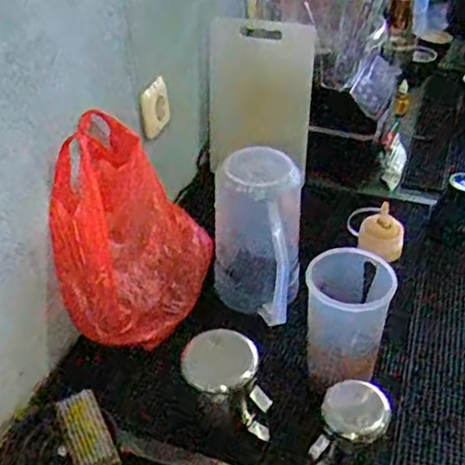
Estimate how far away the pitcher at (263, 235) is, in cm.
85.1
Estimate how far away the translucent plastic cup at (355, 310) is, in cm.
72.5
